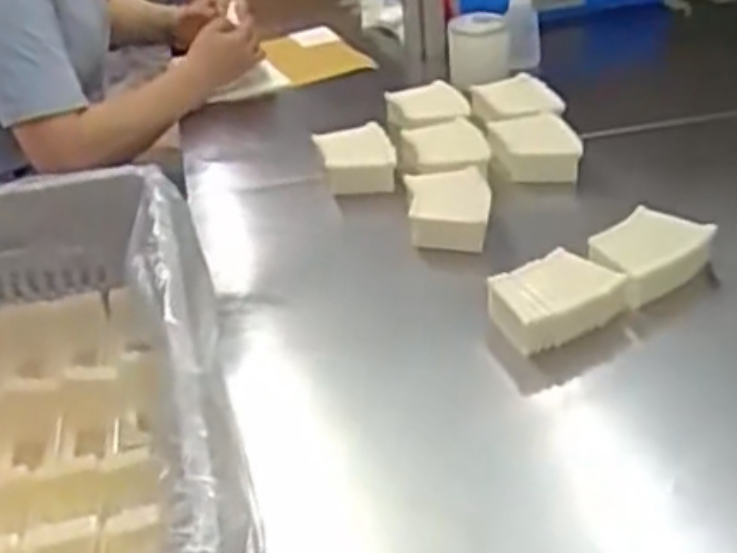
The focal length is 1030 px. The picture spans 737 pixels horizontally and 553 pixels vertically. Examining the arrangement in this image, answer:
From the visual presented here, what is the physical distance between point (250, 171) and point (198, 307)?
53.3 cm

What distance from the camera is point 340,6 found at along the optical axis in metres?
2.091

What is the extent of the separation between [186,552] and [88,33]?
3.530 feet

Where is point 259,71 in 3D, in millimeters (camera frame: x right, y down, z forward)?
(-166, -310, 1558)

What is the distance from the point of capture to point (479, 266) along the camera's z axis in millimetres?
1070

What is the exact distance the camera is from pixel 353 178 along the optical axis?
1212 mm

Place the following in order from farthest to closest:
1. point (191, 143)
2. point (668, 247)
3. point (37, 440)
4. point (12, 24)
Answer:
point (191, 143), point (12, 24), point (668, 247), point (37, 440)

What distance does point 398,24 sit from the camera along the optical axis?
1.808 meters

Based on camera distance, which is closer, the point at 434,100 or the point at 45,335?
the point at 45,335

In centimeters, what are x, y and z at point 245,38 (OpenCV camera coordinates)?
(-17.6, -34.0, 146.9)

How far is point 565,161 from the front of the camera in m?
1.193

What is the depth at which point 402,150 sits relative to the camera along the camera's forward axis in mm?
1209

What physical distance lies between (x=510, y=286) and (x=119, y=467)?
1.253ft

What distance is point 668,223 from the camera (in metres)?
1.012

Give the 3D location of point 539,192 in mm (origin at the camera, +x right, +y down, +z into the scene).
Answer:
(199, -98, 1209)

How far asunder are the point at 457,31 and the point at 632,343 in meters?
0.679

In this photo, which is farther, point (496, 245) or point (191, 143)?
point (191, 143)

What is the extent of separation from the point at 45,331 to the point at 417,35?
1.127 meters

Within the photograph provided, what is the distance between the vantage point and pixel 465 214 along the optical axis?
3.482 ft

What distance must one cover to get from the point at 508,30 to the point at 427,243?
1.609 feet

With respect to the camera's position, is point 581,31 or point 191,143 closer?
point 191,143

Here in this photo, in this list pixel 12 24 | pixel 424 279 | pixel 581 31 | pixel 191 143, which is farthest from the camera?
pixel 581 31

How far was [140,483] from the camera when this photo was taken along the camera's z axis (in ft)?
2.597
